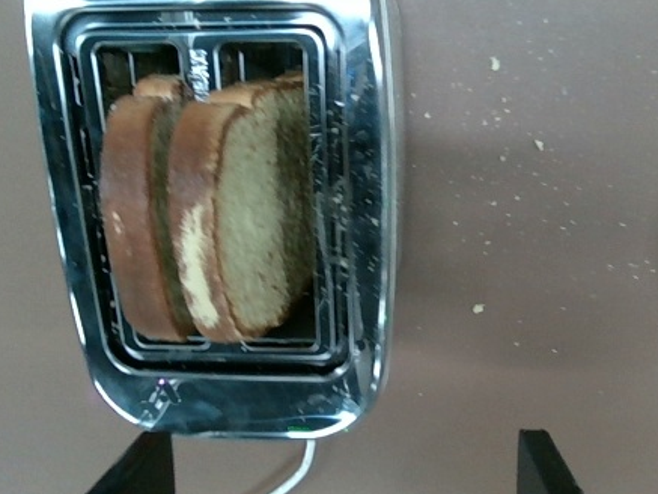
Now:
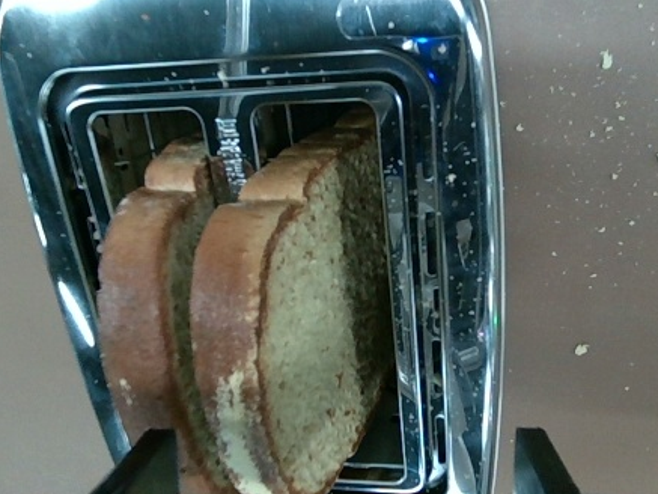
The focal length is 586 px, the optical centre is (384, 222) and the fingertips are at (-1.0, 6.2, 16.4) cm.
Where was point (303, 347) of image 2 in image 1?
[245, 213]
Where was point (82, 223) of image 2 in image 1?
[77, 133]
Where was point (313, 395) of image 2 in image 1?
[250, 254]
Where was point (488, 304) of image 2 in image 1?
[381, 197]
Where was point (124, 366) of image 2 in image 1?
[116, 203]
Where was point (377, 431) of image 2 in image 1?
[296, 322]
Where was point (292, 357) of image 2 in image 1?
[237, 215]
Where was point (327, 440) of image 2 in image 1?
[259, 295]
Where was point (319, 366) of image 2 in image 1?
[255, 236]
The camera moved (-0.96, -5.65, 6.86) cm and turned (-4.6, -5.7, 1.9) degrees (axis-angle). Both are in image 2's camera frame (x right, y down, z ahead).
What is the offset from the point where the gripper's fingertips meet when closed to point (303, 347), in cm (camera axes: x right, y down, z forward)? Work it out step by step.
Match in image 1: (245, 213)
Lens distortion: small
With the camera's turn undone = (245, 213) rotated by (4.6, 5.7, -1.9) degrees = (304, 170)
Disparity in y = 170 - 347 = -177 px
Pixels from centre = 170 - 222 = -52 px
Depth = (focal length * move down - pixels from centre * move ahead) / disparity = (586 * (-5.65) - (-52) * 6.86) / (-177) = (-3310.9 - (-356.72)) / (-177) = -2954.18 / (-177) = 16.7 cm
Right of the camera = (x - centre x) * depth / focal length = (303 - 384) * 16.7 / 586 = -2.3 cm
Down from the camera = (y - centre y) * depth / focal length = (347 - 222) * 16.7 / 586 = 3.6 cm
Offset = (right, down, depth) - fingertips = (-2.3, 3.6, 16.7) - (-1.0, 6.2, 16.4) = (-1.3, -2.6, 0.3) cm
Between the fingers? no
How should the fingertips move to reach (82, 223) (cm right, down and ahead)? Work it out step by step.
Match in image 1: (77, 133)
Lens distortion: small
With the camera's turn undone = (77, 133) rotated by (4.6, 5.7, -1.9) degrees = (141, 98)
Disparity in y = 98 - 223 = -125 px
Pixels from centre = 98 - 222 = -124 px
Depth = (focal length * move down - pixels from centre * move ahead) / disparity = (586 * (-5.65) - (-124) * 6.86) / (-125) = (-3310.9 - (-850.64)) / (-125) = -2460.26 / (-125) = 19.7 cm
Right of the camera: about -10.3 cm
Down from the camera: about 0.1 cm
Offset = (right, down, depth) - fingertips = (-10.3, 0.1, 19.7) - (-1.0, 6.2, 16.4) = (-9.3, -6.1, 3.3) cm
Between the fingers? no
